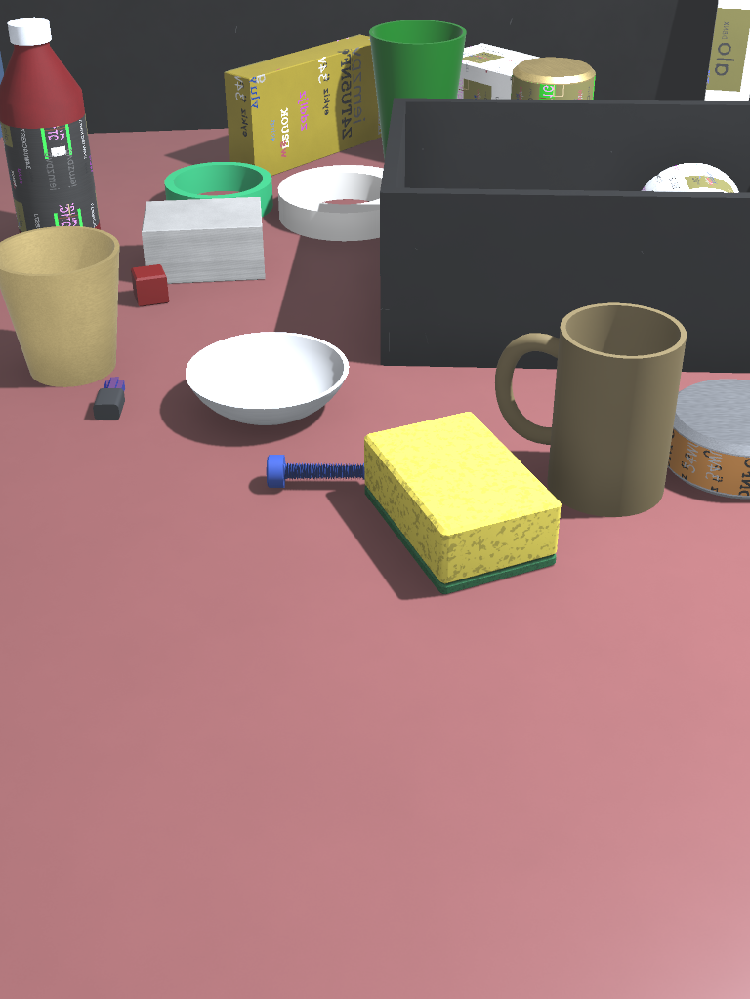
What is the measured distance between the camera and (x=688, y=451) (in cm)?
70.8

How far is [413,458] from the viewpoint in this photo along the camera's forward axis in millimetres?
673

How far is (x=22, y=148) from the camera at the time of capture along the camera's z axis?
0.954m

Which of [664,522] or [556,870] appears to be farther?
[664,522]

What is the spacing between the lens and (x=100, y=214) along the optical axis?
1.076 metres

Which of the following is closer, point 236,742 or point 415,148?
point 236,742

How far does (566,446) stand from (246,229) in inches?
14.34

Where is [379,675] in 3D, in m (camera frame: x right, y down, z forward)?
(0.002, 0.082, 0.589)

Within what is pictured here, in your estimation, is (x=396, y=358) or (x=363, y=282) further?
(x=363, y=282)

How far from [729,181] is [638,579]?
0.401 meters

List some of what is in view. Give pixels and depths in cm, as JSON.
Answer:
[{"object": "box", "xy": [205, 239], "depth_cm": 93.9}, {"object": "cup", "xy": [64, 303], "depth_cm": 78.1}]

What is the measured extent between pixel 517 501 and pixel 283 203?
493 millimetres

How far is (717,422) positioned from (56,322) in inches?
15.98

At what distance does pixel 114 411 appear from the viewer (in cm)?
78.3

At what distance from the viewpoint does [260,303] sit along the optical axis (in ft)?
3.038

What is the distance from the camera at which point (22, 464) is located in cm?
74.4

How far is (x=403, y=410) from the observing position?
31.29 inches

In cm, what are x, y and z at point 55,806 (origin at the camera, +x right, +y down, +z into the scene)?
(-13.3, 12.7, 52.3)
